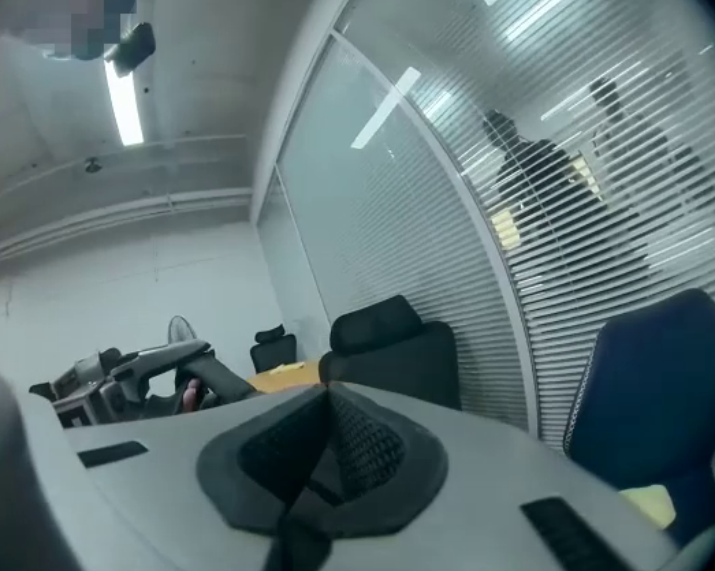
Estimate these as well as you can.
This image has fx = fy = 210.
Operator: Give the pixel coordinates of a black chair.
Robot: x=394, y=343
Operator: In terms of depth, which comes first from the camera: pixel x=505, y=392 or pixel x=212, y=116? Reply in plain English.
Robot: pixel x=505, y=392
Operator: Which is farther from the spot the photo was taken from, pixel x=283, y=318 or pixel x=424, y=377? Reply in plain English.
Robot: Pixel x=283, y=318, I'd say.
